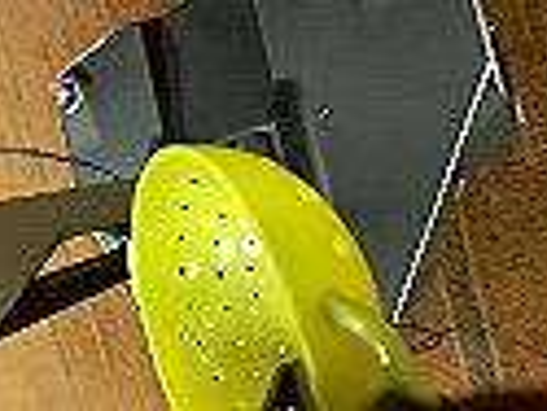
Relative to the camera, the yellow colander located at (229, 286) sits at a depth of 0.198 metres.
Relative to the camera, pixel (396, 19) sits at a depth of 0.409 metres.
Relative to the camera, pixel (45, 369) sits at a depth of 1.393 metres.
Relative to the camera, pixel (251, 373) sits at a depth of 0.190 metres.
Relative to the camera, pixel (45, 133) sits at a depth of 1.147 metres.
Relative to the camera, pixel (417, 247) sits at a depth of 0.412 metres.
